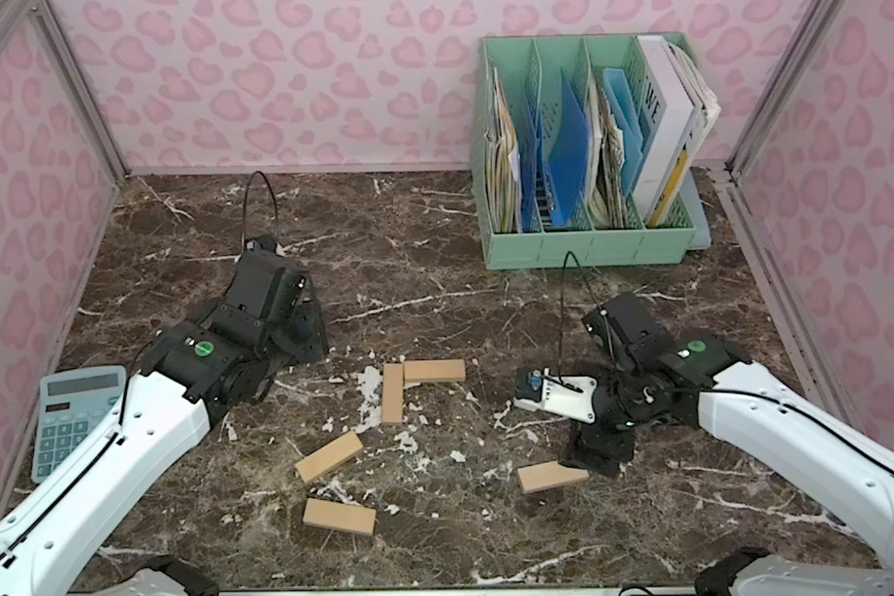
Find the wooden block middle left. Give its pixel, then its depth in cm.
(322, 461), 87.9 cm
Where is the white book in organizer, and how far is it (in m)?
(659, 182), 1.060 m
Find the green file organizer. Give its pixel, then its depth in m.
(582, 153), 1.002 m
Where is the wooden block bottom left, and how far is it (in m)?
(336, 514), 0.830 m
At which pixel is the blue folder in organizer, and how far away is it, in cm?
(570, 197), 115.2 cm
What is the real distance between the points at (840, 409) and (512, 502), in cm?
53.7
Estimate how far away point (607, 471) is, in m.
0.738
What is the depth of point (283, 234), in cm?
114.6
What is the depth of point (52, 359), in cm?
103.8
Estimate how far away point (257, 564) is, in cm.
80.7
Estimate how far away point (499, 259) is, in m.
1.069
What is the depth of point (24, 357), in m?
0.990
